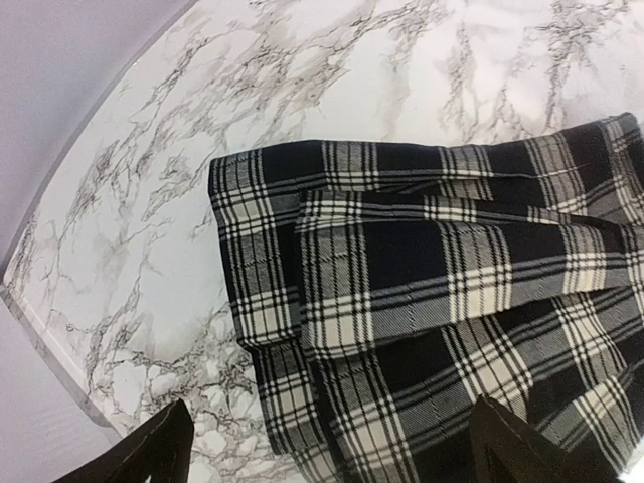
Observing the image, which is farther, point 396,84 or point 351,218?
point 396,84

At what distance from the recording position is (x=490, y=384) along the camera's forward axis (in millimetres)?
172

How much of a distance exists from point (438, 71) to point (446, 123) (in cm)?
5.4

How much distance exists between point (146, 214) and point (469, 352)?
28.5 cm

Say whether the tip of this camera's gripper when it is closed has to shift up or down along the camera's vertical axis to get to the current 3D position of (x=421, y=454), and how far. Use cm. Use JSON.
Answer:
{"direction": "down", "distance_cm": 6.3}

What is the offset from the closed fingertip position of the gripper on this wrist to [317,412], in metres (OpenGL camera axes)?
(-0.008, -0.050, -0.105)

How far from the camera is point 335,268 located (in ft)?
0.63

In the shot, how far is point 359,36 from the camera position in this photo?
0.28m

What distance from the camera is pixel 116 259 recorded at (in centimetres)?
27.9

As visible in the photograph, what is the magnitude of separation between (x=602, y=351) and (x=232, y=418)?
0.926 ft

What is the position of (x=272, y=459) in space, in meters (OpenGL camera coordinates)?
(-0.047, -0.175, -0.243)

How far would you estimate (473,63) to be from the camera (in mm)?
263

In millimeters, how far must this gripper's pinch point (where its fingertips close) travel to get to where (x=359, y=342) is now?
94

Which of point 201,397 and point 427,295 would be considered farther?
point 201,397

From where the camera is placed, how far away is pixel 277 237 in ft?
0.79

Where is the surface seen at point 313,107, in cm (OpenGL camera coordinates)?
(-1.3, 12.1, -27.3)

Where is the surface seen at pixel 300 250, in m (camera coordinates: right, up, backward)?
(-0.017, -0.001, -0.201)

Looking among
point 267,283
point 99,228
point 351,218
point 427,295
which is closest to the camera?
point 427,295

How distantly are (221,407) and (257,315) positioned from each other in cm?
9.5

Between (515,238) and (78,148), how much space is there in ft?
1.40

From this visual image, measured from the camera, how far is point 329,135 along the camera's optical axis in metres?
0.27

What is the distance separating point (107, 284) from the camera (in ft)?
0.91

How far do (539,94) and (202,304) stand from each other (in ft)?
1.17

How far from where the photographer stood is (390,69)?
0.886 ft

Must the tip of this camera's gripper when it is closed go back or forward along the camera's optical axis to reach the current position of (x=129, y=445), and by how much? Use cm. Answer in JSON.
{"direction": "back", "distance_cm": 2.9}

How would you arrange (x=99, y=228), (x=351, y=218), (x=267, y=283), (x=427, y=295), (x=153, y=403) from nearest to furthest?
(x=427, y=295) → (x=351, y=218) → (x=267, y=283) → (x=153, y=403) → (x=99, y=228)

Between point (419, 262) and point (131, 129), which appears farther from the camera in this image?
point (131, 129)
